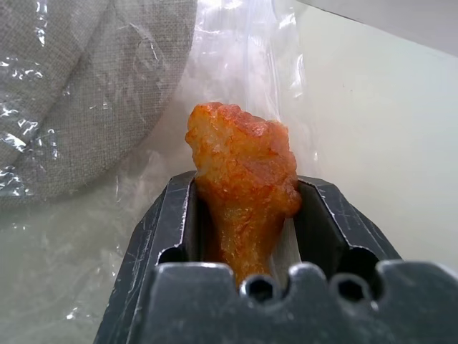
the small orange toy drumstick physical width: 1.1 inches
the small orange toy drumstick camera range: 3.2 inches
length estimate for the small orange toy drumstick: 1.9 inches
